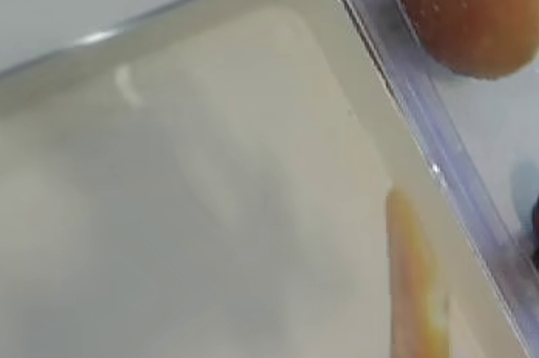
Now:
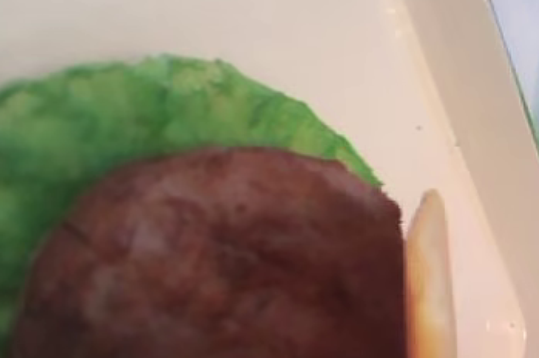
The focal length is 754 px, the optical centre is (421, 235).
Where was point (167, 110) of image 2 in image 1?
out of view
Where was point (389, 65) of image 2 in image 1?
out of view
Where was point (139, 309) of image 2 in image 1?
out of view
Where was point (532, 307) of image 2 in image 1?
out of view
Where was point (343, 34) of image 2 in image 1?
out of view
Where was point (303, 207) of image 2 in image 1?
out of view
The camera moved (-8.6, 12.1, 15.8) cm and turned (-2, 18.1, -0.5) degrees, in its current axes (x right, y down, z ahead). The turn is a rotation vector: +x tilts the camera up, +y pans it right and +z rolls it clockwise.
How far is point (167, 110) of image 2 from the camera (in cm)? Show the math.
In image 1: out of view, so can't triangulate
Depth by eye ≈ 15.7 cm
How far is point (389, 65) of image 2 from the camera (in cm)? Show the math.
In image 1: out of view, so can't triangulate
Depth by eye ≈ 22.9 cm
